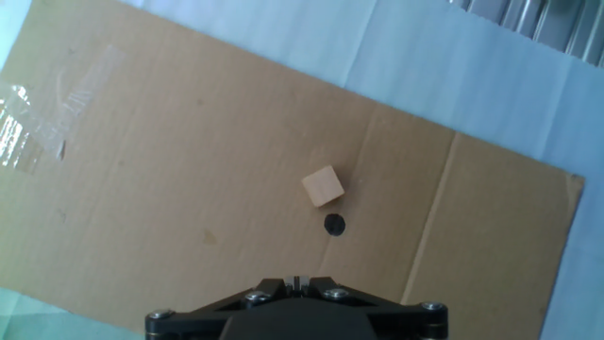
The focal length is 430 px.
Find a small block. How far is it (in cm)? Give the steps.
Position in the image: (322, 184)
Edge pixels: (316, 172), (330, 200)
Size in the image = √((330 − 316)² + (200 − 172)²) = 31 px
Real size ≈ 3.0 cm
Depth = focal length × real size / size in the image = 430 × 3.0 / 31 = 41.6 cm
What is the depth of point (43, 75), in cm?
39.7
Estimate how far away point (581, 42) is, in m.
0.46
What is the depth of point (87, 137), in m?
0.40
